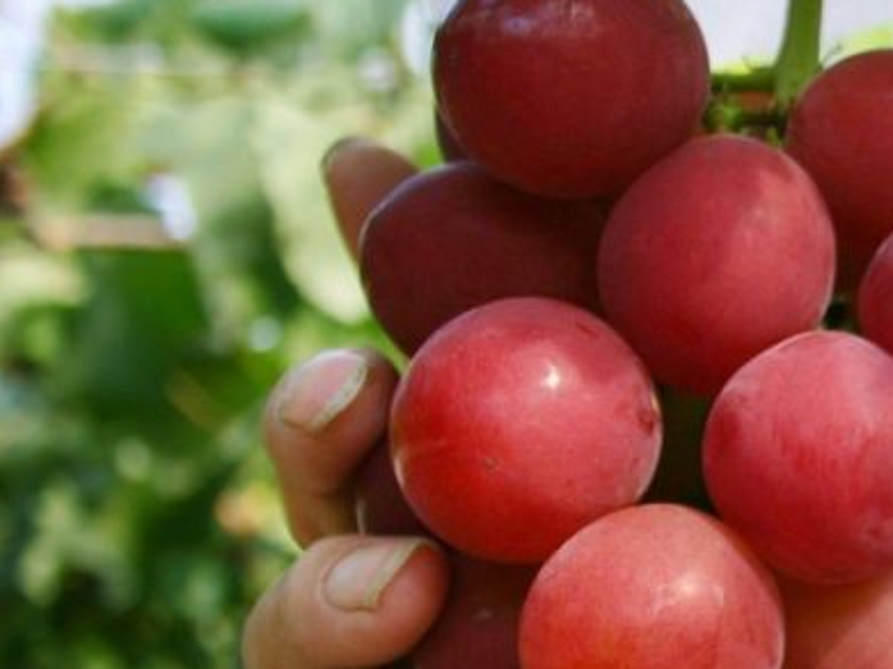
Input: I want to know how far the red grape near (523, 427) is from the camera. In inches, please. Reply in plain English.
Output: The distance between the lens and the red grape near (523, 427) is 11.6 inches.
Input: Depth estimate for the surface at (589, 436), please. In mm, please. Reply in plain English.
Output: The surface at (589, 436) sits 297 millimetres from the camera.
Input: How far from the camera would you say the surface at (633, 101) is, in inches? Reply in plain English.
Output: The camera sees the surface at (633, 101) at a depth of 12.0 inches.
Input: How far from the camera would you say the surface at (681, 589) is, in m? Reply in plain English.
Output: The distance between the lens and the surface at (681, 589) is 0.291 metres.
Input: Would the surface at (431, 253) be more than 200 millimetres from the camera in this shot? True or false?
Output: True.
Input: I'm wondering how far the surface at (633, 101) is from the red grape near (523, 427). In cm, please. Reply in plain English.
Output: The Euclidean distance from the red grape near (523, 427) to the surface at (633, 101) measures 4.1 centimetres.
